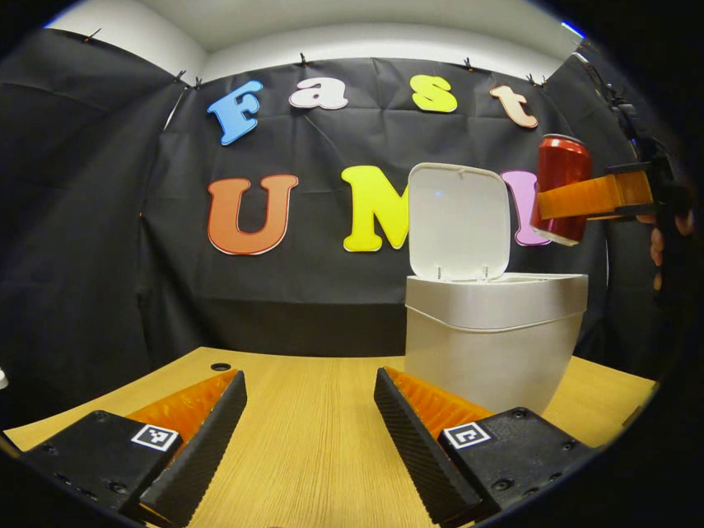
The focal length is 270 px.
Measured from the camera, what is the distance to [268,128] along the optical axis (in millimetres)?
761

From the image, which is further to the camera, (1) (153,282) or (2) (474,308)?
(1) (153,282)

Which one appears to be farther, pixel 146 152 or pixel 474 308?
pixel 146 152

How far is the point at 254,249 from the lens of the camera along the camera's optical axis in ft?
2.412

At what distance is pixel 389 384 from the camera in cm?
13.2

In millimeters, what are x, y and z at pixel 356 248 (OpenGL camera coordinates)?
(12, 50, -743)

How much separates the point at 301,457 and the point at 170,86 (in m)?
1.434

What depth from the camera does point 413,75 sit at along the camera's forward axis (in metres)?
0.809

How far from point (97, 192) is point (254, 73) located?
822mm

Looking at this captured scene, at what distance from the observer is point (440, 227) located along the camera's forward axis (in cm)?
36.7

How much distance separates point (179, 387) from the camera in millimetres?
376

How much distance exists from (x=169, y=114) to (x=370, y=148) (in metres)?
0.844

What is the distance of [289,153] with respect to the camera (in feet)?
2.511

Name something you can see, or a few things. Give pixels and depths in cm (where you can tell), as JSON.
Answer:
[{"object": "wooden table", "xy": [300, 456], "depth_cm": 25.2}, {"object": "red can", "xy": [566, 161]}]

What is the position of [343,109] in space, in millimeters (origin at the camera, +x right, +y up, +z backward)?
(-7, 623, -786)

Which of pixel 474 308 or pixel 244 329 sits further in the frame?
pixel 244 329

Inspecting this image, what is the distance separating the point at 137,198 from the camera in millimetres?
645

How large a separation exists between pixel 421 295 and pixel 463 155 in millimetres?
738
